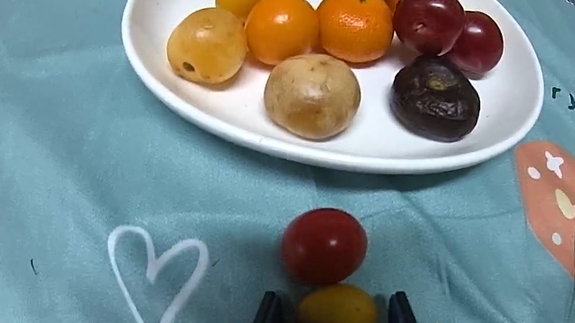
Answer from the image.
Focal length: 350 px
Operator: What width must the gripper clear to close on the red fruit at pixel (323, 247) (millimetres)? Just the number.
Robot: 30
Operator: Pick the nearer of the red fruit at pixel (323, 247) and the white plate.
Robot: red fruit
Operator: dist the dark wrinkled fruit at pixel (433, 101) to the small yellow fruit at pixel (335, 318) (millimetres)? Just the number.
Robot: 105
